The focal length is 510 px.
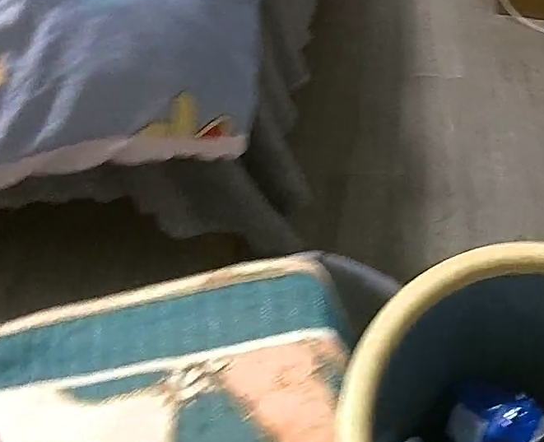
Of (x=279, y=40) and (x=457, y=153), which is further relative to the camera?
(x=457, y=153)

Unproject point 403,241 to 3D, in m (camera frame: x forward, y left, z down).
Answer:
(0.682, -0.181, 0.025)

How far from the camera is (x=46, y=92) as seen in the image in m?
0.434

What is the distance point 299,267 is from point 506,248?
150 millimetres

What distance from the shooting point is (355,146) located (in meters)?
0.843

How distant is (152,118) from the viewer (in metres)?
0.400

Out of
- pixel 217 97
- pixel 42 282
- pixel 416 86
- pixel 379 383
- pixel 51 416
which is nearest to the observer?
pixel 379 383

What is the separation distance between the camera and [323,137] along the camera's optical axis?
2.865ft

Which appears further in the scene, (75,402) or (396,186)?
(396,186)

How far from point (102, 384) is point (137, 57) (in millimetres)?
251

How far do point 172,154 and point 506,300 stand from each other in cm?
28.5

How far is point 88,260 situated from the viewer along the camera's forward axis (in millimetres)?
764

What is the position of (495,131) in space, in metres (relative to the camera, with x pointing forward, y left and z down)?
(0.820, -0.386, -0.171)

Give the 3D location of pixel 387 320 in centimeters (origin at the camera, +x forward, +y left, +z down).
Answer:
(29.6, -7.0, 5.9)

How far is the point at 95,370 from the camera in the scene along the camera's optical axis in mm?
348

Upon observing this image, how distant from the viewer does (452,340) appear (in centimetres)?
34.9

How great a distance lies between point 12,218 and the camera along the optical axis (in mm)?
886

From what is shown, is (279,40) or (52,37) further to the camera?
(279,40)

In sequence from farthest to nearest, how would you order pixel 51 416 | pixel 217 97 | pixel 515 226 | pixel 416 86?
pixel 416 86 > pixel 515 226 > pixel 217 97 > pixel 51 416

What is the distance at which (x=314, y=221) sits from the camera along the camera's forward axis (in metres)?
0.738

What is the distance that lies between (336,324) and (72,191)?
41.0 cm

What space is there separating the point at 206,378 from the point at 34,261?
1.932 ft

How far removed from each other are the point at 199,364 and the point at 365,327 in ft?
0.590
